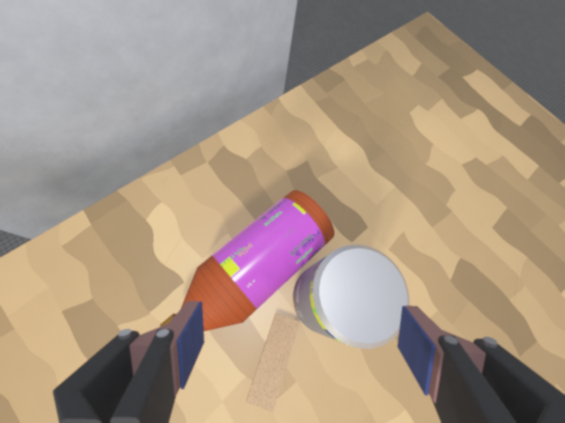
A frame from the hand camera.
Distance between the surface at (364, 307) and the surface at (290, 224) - 10 centimeters
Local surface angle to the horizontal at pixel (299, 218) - 3 degrees
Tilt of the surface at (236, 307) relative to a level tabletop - 37 degrees
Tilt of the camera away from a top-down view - 21 degrees
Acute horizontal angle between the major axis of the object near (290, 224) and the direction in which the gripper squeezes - 44 degrees
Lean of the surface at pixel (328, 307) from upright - 90 degrees
